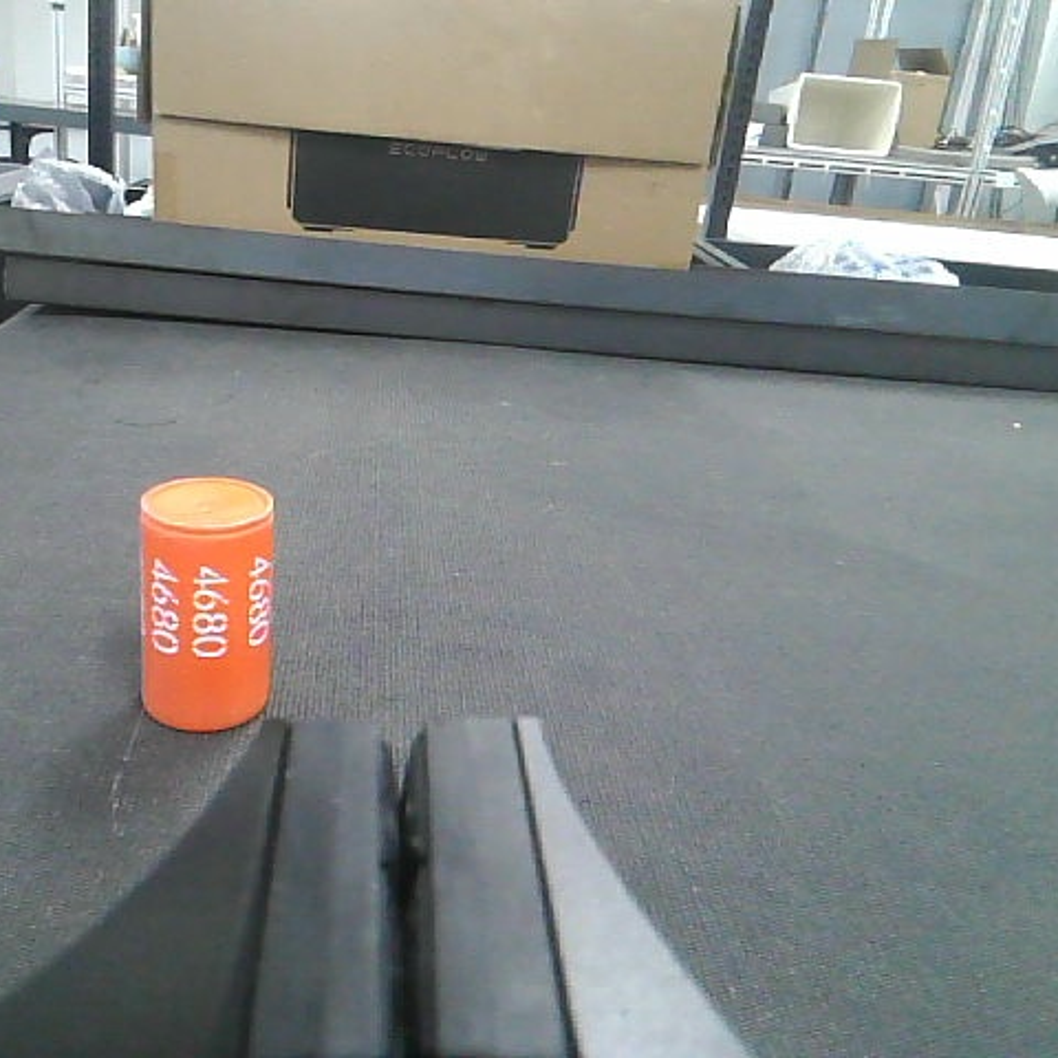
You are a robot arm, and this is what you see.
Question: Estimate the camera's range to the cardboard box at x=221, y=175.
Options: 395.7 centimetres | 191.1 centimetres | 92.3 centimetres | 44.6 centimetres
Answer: 92.3 centimetres

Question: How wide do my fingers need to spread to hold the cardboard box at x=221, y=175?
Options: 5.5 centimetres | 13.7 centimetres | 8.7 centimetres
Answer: 8.7 centimetres

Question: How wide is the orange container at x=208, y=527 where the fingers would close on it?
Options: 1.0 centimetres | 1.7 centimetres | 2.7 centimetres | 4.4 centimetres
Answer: 4.4 centimetres

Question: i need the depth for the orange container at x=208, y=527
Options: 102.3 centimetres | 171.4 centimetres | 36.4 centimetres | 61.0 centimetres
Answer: 36.4 centimetres

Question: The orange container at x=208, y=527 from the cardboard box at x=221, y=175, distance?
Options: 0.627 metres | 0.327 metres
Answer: 0.627 metres

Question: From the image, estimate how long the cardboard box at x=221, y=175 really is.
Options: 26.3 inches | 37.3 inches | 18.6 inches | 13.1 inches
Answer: 18.6 inches

